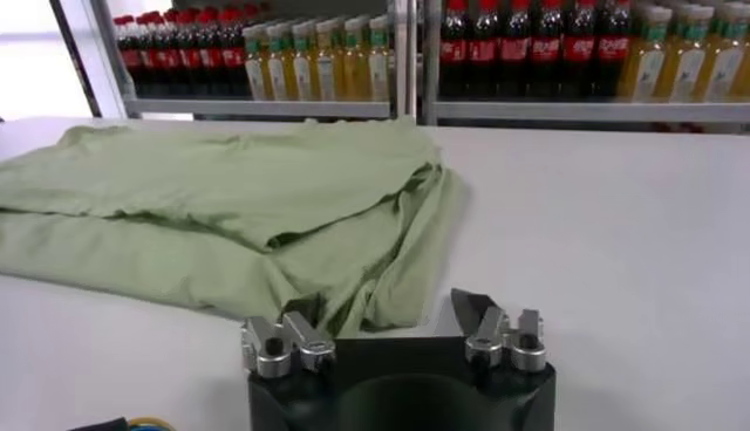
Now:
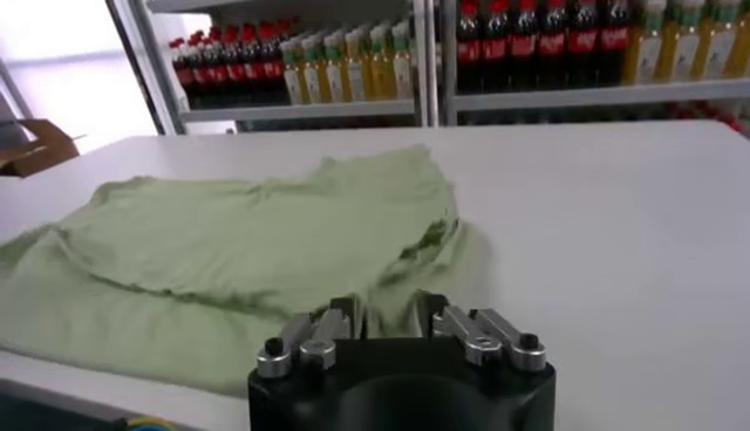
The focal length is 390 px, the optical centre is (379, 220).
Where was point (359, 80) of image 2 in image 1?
[329, 76]
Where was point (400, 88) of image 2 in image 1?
[375, 88]
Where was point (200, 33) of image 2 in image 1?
[155, 12]
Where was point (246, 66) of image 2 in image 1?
[202, 51]
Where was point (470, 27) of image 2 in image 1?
[456, 25]
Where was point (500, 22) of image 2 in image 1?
[490, 23]
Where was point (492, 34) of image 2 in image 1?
[481, 35]
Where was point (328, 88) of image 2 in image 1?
[295, 84]
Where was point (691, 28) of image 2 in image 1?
[696, 43]
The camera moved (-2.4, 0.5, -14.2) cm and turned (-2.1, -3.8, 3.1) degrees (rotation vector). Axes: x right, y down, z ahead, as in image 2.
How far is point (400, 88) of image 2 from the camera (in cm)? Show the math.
In image 1: (375, 88)
Lens distortion: small
With the camera's turn undone = (375, 88) rotated by (2.1, 3.8, -3.1) degrees = (393, 71)
Parallax in y = 71 − 88 = -17 px
Pixels from centre = 71 − 220 = -149 px
Depth = (focal length × move down − pixels from centre × move ahead) ÷ parallax = (390 × 0.5 − (-149) × (-14.2)) ÷ (-17) = (195 − 2115.8) ÷ (-17) = -1920.8 ÷ (-17) = 113.0 cm
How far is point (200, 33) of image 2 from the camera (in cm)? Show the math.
In image 1: (155, 12)
Lens distortion: small
With the camera's turn undone = (155, 12) rotated by (2.1, 3.8, -3.1) degrees = (173, 13)
Parallax in x = 173 − 200 = -27 px
Pixels from centre = 173 − 379 = -206 px
Depth = (focal length × move right − pixels from centre × move ahead) ÷ parallax = (390 × (-2.4) − (-206) × (-14.2)) ÷ (-27) = (-936 − 2925.2) ÷ (-27) = -3861.2 ÷ (-27) = 143.0 cm
